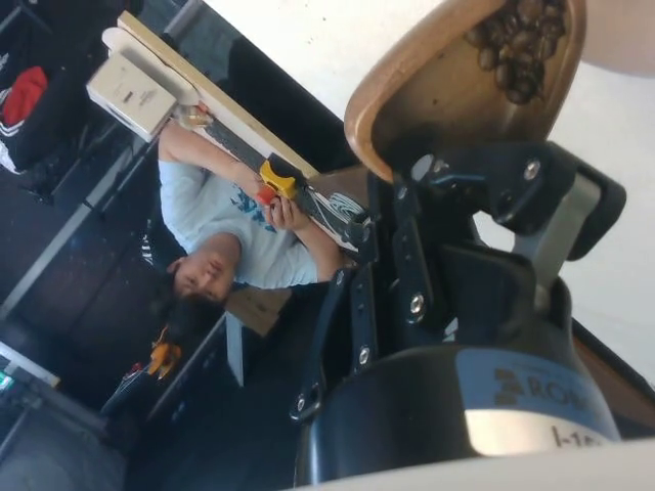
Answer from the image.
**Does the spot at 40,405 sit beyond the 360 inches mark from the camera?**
No.

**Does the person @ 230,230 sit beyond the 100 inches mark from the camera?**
No.

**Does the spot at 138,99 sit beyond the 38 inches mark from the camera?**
Yes.

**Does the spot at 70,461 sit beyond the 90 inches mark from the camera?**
Yes.

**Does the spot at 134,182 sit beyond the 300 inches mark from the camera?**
No.

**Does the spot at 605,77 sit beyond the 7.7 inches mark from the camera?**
Yes.

